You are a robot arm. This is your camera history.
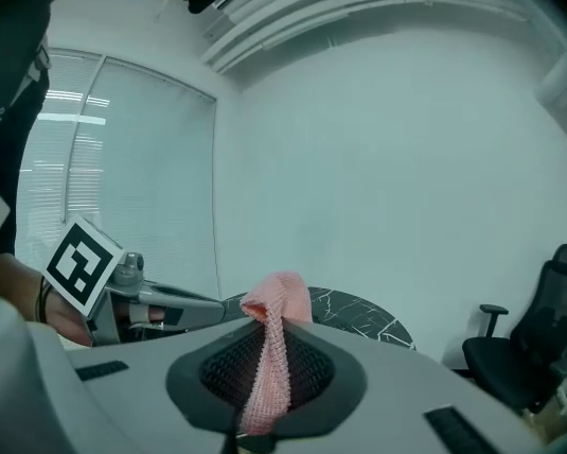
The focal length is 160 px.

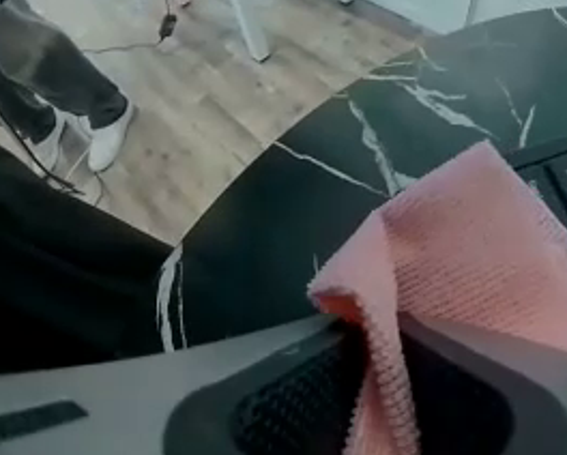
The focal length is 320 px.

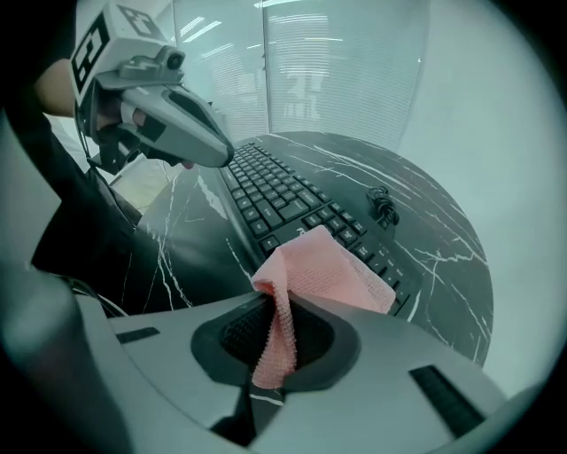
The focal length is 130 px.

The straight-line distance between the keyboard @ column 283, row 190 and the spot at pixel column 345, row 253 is 12cm.
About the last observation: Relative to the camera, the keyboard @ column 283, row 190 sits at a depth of 19cm.
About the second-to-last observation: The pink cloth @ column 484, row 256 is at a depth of 11cm.
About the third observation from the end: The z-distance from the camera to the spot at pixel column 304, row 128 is 113cm.
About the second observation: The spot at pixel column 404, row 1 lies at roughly 105cm from the camera.
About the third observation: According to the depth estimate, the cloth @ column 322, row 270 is 12cm from the camera.
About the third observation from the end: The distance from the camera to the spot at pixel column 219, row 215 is 137cm.
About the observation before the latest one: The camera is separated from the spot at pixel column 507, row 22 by 15cm.
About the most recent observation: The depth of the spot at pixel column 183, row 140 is 8cm.
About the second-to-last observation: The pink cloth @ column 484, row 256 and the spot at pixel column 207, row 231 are 12cm apart.
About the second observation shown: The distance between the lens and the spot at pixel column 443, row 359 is 8cm.
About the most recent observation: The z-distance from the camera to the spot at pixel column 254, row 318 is 8cm.
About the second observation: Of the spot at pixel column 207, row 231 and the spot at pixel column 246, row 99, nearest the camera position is the spot at pixel column 207, row 231.
